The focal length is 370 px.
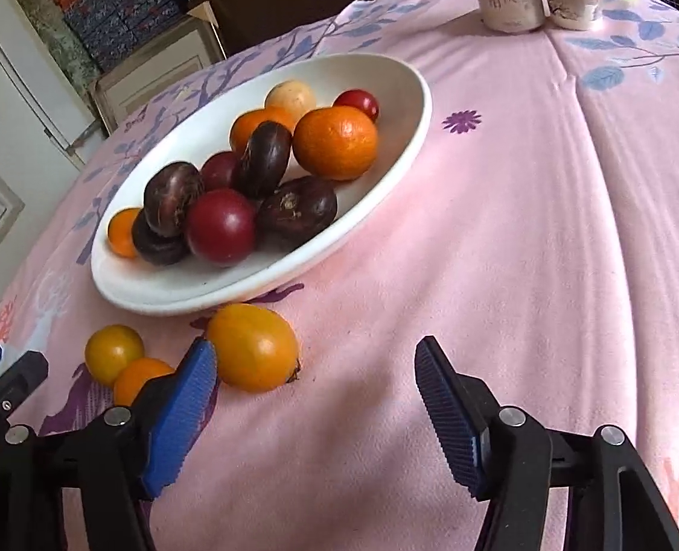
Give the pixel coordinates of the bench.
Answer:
(556, 229)

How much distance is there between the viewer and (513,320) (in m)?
0.131

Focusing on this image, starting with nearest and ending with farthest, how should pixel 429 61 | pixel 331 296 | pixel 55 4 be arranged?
pixel 331 296
pixel 429 61
pixel 55 4

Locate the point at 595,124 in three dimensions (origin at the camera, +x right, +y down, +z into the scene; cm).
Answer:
(14.9, -8.3, 16.4)

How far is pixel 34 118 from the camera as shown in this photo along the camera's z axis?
0.949m

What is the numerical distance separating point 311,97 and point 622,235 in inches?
8.94

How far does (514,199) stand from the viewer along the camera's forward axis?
162mm

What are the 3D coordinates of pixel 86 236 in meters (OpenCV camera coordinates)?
(-0.275, -0.038, 0.336)

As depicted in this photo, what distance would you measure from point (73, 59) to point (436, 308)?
1705mm

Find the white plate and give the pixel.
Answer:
[411, 121]

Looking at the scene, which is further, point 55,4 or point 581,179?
point 55,4

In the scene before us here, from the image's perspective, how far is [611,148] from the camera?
150mm

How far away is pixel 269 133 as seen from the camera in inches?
7.01

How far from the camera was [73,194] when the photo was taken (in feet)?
1.426

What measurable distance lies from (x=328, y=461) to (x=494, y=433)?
0.075 m

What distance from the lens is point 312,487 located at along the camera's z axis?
12.3cm

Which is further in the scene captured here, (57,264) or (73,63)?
(73,63)

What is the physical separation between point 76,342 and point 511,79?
37.9cm

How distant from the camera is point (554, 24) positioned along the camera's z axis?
24.3cm
